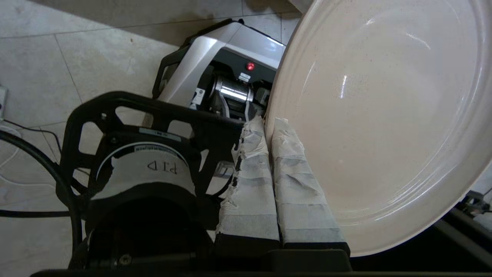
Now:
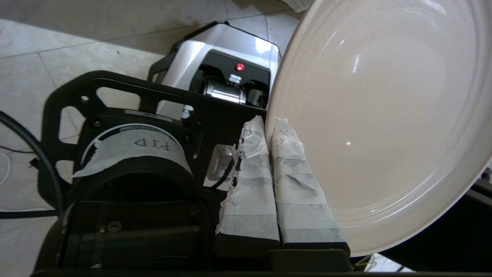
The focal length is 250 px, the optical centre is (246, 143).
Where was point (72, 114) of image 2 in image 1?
[82, 97]
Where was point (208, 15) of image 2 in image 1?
[223, 10]
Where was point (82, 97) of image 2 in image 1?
[102, 114]
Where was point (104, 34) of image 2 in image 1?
[119, 20]
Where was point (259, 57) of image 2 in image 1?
[270, 58]
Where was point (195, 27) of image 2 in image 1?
[210, 21]
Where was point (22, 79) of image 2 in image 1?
[37, 59]
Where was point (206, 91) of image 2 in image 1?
[215, 87]
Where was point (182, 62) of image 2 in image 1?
[193, 58]
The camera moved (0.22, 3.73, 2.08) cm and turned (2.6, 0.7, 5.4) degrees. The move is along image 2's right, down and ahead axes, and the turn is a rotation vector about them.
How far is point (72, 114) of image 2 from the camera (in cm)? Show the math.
In image 1: (82, 97)
Lens distortion: small
Corrected for the turn = (82, 97) rotated by (-2.6, -0.7, -5.4) degrees = (75, 124)
Parallax in y = 124 - 114 = 10 px
Pixels from centre = 124 - 143 = -19 px
Depth = (focal length × move down - pixels from centre × move ahead) / parallax = (250 × 3.73 - (-19) × 2.08) / 10 = (932.5 - (-39.52)) / 10 = 972.02 / 10 = 97.2 cm
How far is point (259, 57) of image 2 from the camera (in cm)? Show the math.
In image 1: (270, 58)
Lens distortion: small
Corrected for the turn = (270, 58) rotated by (-2.6, -0.7, -5.4) degrees = (259, 69)
Parallax in y = 69 - 57 = 12 px
Pixels from centre = 69 - 143 = -74 px
Depth = (focal length × move down - pixels from centre × move ahead) / parallax = (250 × 3.73 - (-74) × 2.08) / 12 = (932.5 - (-153.92)) / 12 = 1086.42 / 12 = 90.5 cm
